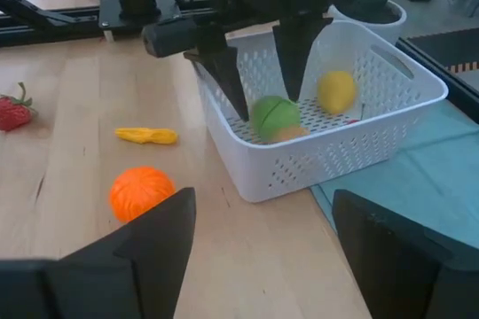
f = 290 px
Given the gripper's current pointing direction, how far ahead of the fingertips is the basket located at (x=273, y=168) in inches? The basket located at (x=273, y=168) is 4.3 inches ahead.
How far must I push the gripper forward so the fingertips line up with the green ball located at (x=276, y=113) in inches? Around 7.3 inches forward.
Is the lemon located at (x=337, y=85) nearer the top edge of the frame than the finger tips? Yep.
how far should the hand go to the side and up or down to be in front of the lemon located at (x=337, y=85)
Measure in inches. 3.9 inches right and 0.6 inches up.
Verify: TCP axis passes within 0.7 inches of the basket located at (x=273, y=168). Nope.
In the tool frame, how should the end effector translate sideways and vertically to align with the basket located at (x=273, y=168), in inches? You'd move 0.6 inches right and 1.2 inches down.
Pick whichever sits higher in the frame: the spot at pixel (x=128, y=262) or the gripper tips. In the frame, the gripper tips appear higher than the spot at pixel (x=128, y=262).
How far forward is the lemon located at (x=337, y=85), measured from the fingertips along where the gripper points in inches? About 9.3 inches, forward only.
